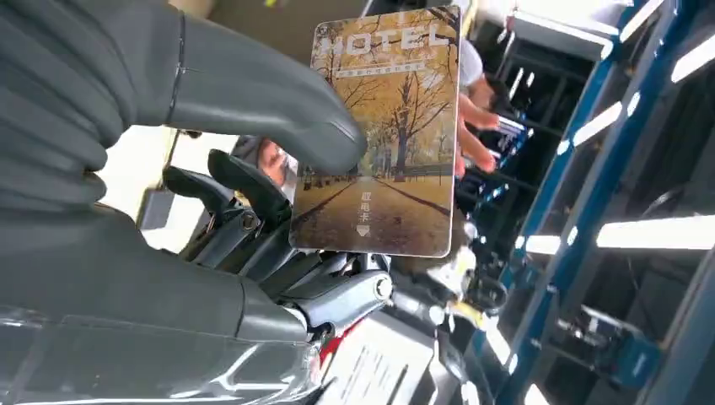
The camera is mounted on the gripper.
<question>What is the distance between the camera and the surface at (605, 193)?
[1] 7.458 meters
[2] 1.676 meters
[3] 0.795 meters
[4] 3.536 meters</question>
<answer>[4]</answer>
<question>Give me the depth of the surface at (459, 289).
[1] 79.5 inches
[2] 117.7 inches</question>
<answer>[1]</answer>
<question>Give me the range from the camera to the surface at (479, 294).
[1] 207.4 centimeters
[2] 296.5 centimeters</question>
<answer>[1]</answer>
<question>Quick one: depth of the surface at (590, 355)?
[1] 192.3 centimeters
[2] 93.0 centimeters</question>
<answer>[1]</answer>
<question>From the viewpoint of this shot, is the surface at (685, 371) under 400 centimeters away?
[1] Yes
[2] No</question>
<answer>[1]</answer>
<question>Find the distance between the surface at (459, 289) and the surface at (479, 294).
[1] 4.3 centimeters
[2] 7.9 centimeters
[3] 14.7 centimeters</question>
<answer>[3]</answer>
